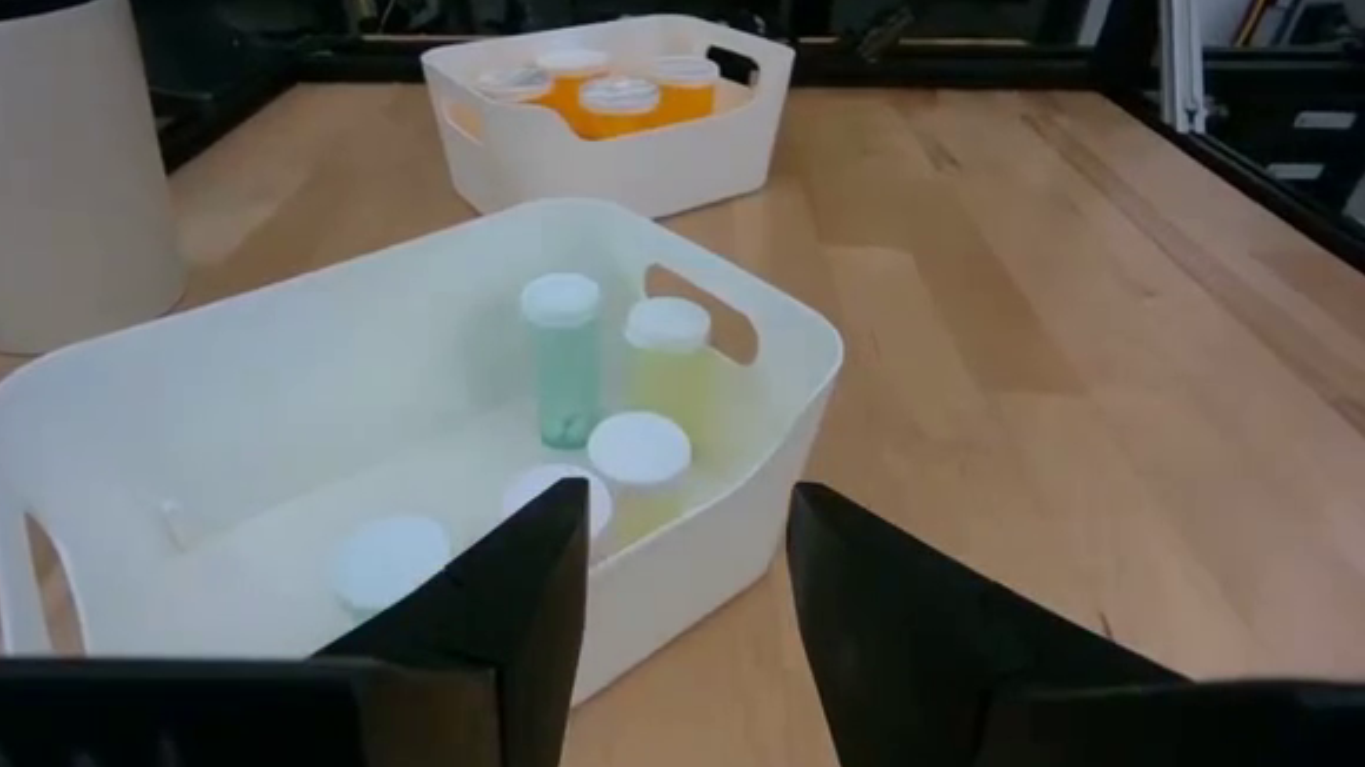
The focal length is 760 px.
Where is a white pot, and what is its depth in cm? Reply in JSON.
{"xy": [17, 203], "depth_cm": 30.6}
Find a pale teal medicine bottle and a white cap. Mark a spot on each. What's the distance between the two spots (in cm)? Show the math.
Pale teal medicine bottle: pixel (561, 295), depth ≈ 26.2 cm
White cap: pixel (667, 321), depth ≈ 25.1 cm
Offset in the image plane ≈ 3.7 cm
Depth offset = 26.2 − 25.1 = 1.1 cm
Total distance = √(offset in the image plane² + depth offset²) = √(3.7² + 1.1²) = 3.9 cm
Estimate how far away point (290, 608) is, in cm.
23.6
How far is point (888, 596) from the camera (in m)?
0.073
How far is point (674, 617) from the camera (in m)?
0.223
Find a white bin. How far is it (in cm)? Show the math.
Location: (671, 168)
Edge pixels: (445, 147), (785, 95)
Span in pixels = √((785 − 445)² + (147 − 95)²) = 344 px
Physical span ≈ 20.5 cm
Depth = focal length × physical span ÷ span in pixels = 760 × 20.5 ÷ 344 = 45.3 cm
